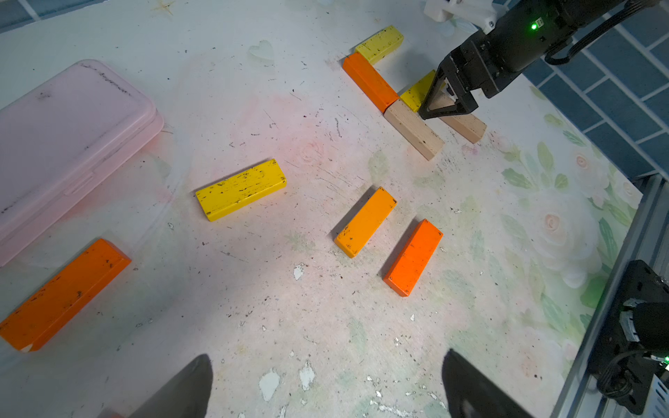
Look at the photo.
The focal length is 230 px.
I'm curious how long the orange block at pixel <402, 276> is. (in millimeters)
Somewhere around 89 mm.
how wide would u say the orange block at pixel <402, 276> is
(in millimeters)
32 mm or so.
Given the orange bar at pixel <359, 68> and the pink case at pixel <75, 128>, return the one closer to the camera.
The nearer one is the pink case.
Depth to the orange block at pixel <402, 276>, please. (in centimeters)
That's 26 cm.
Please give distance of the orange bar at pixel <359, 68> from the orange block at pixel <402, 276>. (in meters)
They're about 0.26 m apart.
